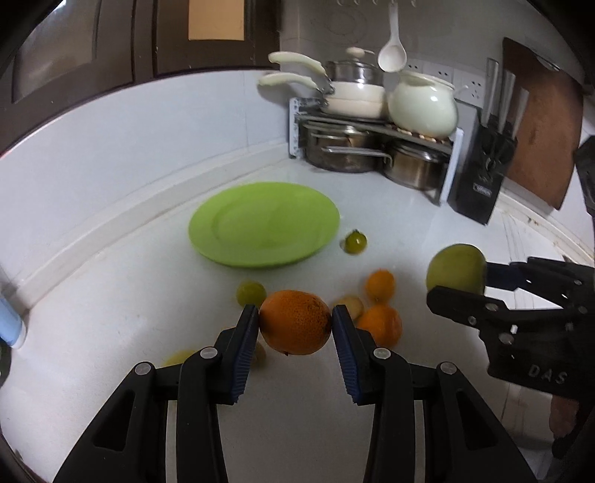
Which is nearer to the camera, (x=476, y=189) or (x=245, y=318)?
(x=245, y=318)

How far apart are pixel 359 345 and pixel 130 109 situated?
43.2cm

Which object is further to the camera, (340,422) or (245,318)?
(340,422)

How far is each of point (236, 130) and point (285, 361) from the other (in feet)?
1.506

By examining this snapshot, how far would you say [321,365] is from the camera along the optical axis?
0.180m

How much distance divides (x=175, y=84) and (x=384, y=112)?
0.442m

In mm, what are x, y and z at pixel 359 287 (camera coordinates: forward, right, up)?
(248, 72, -39)

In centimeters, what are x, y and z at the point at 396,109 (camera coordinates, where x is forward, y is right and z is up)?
(35.9, 20.2, 28.6)

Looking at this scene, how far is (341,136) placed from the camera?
44.4 centimetres

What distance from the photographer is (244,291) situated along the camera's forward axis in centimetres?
21.6

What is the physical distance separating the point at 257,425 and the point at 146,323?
16.0 cm

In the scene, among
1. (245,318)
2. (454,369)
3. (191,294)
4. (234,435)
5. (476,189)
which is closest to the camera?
(454,369)

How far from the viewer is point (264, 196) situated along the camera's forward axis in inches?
15.46

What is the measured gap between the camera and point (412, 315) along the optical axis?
21.6cm

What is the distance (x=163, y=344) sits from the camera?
7.39 inches

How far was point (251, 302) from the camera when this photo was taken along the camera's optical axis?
8.44 inches

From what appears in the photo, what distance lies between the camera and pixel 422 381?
6.1cm

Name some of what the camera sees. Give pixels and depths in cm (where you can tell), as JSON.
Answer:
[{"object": "round lime-green plate", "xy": [264, 223], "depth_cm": 33.7}, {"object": "white kitchen worktop", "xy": [122, 298], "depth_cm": 22.7}, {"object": "black knife block", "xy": [479, 178], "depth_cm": 32.8}, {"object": "brown wooden cutting board", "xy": [538, 119]}, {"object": "small green citrus", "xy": [356, 242], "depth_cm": 28.0}]
